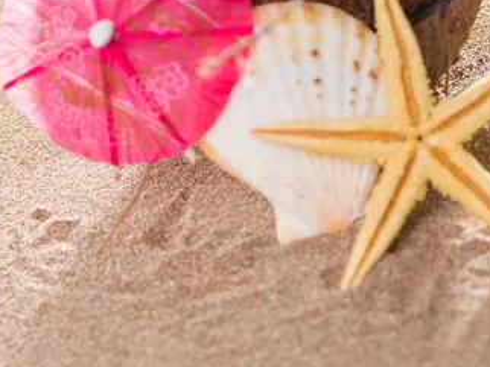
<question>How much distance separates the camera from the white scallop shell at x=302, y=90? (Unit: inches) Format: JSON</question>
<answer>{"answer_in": 19.8}</answer>
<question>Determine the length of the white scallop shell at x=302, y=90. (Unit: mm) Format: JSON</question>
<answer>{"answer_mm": 77}</answer>
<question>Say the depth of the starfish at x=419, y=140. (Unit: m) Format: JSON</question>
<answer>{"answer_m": 0.501}</answer>
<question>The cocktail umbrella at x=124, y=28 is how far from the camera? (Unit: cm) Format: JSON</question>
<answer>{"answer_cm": 48.9}</answer>
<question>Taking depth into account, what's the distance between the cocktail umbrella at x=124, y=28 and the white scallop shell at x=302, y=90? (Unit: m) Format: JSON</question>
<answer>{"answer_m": 0.061}</answer>
